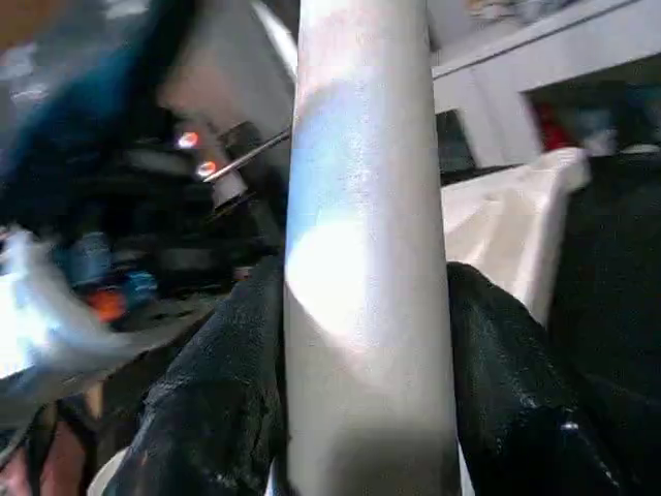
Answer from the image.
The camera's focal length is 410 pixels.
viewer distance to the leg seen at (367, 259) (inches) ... 3
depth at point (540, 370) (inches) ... 3
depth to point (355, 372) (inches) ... 3
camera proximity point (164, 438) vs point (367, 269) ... point (164, 438)
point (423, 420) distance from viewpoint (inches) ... 3
